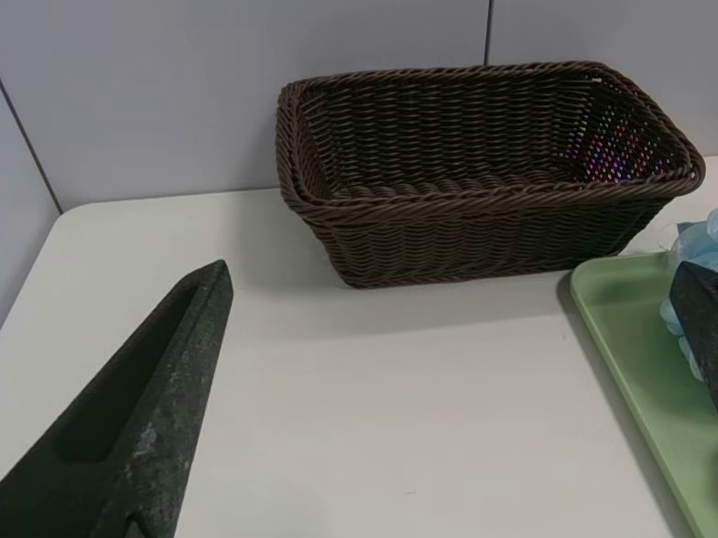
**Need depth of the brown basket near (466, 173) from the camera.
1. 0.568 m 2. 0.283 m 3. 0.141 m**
1. 0.568 m

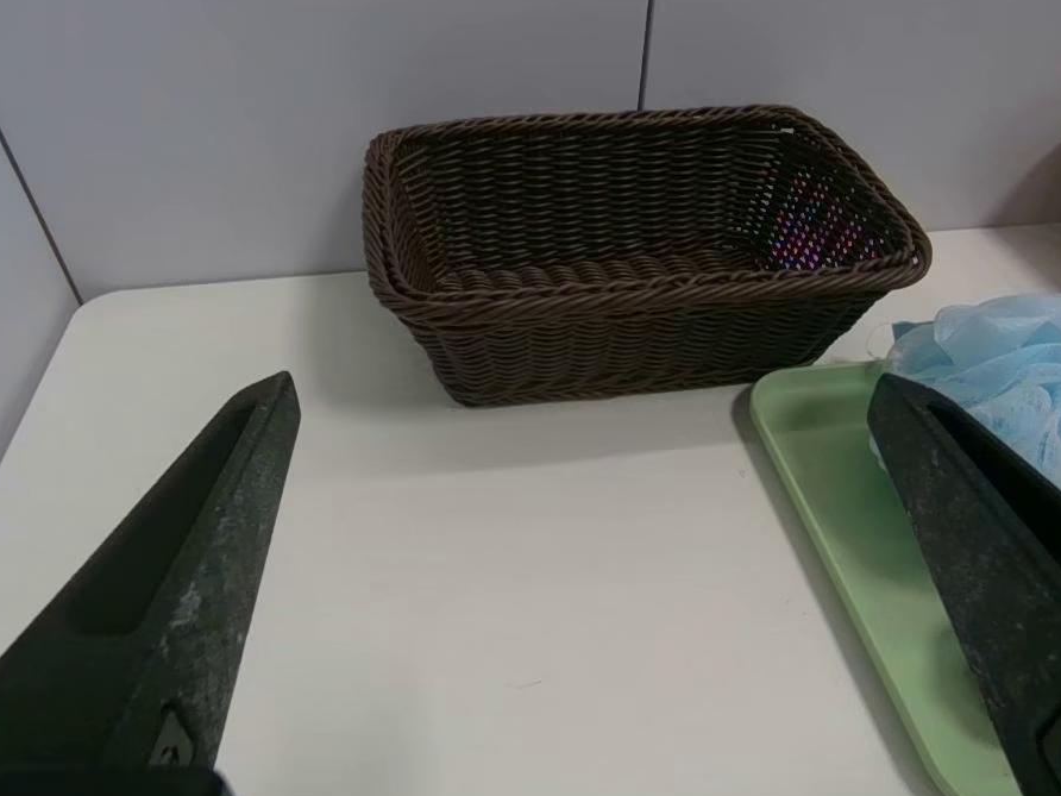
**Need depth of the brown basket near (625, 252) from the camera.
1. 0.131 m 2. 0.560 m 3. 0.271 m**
2. 0.560 m

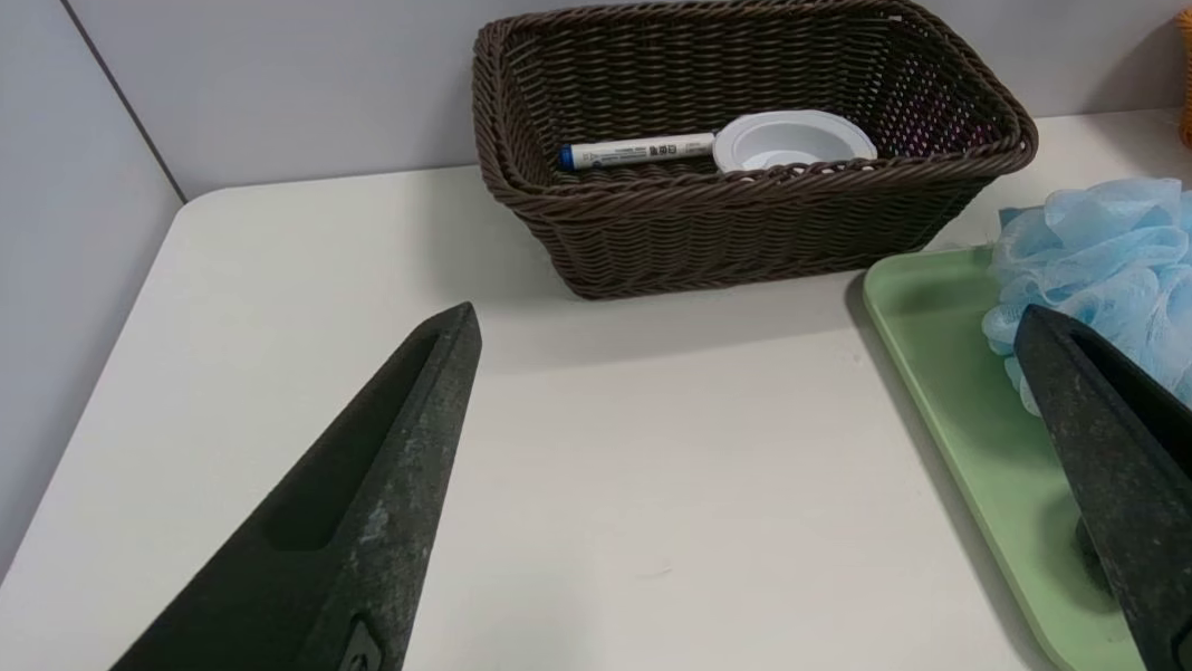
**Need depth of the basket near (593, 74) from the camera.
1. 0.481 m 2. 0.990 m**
1. 0.481 m

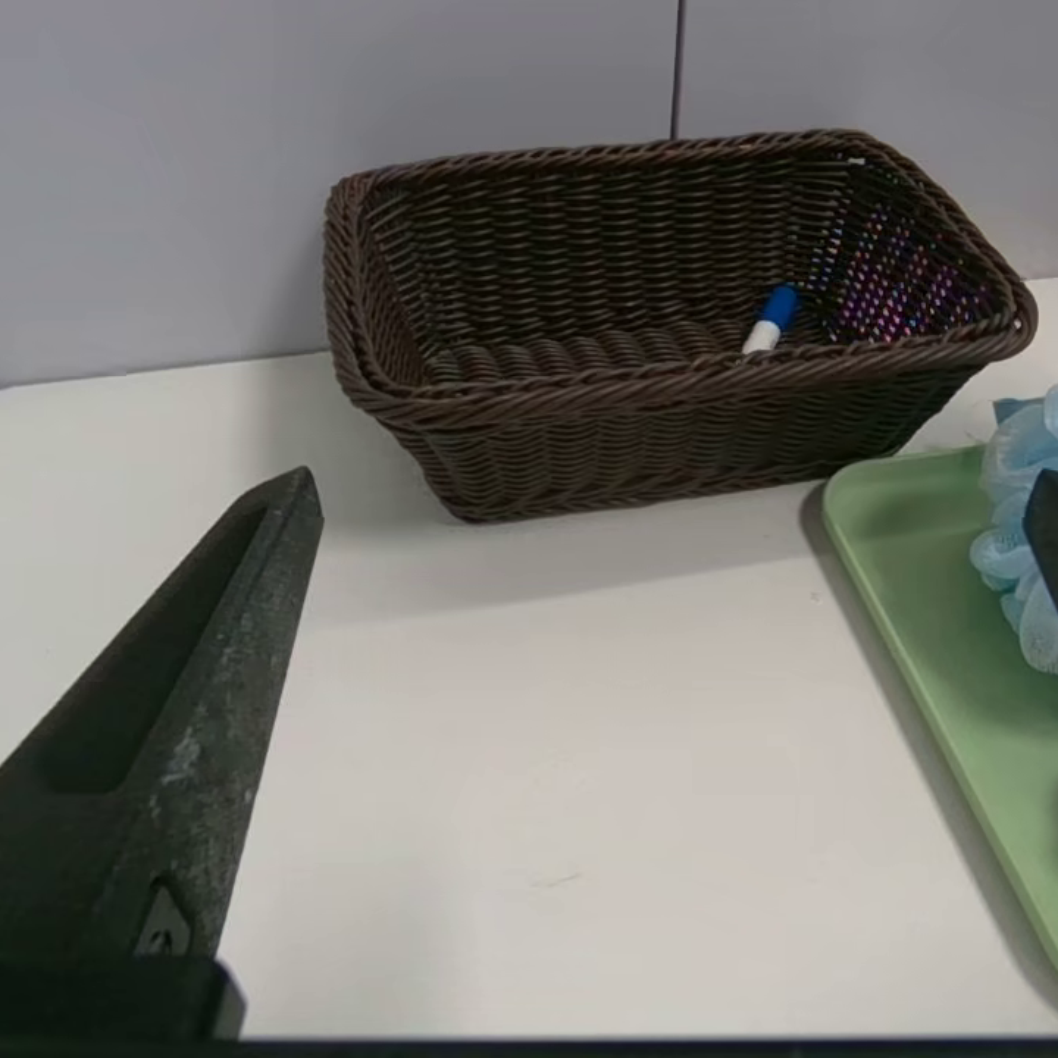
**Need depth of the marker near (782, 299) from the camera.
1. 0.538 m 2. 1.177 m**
1. 0.538 m

